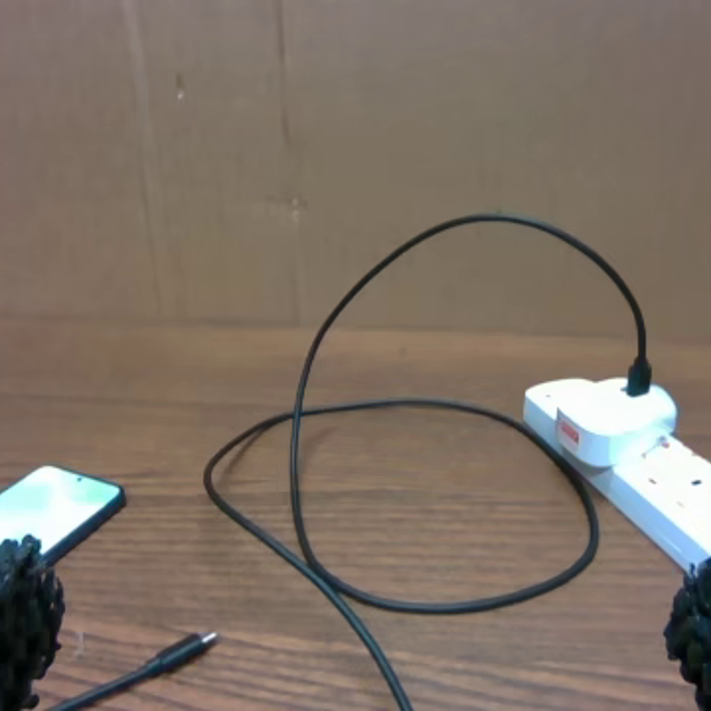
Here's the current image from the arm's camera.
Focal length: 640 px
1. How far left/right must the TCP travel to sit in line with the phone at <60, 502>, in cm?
left 20.0
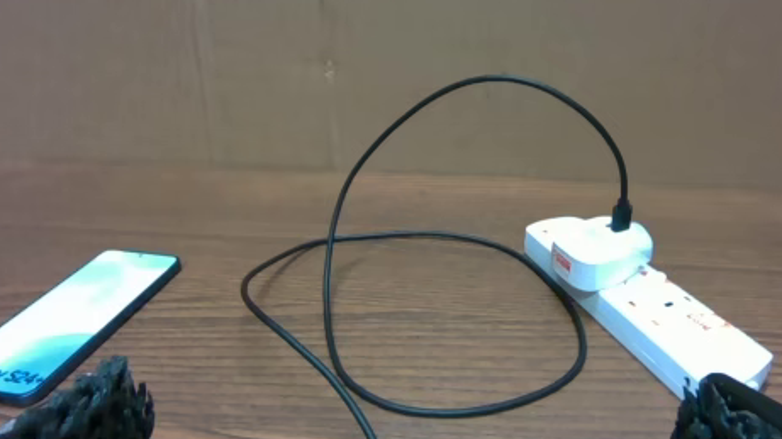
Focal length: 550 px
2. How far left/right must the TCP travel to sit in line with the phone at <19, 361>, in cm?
left 26.3
